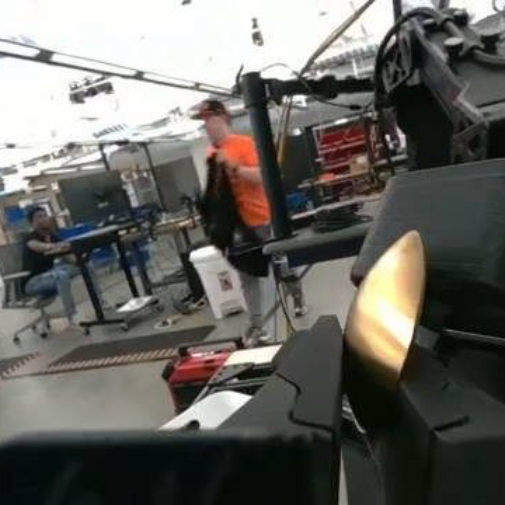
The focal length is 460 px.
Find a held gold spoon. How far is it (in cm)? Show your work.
Pixel: (385, 300)
Edge pixels: (355, 296), (420, 315)
Apparent size = √((420 - 355)² + (315 - 296)²) = 68 px
Real size ≈ 1.3 cm
Depth = focal length × real size / apparent size = 460 × 1.3 / 68 = 8.8 cm
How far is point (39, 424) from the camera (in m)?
2.740
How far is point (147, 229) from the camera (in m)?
4.447
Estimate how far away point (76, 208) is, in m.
4.053
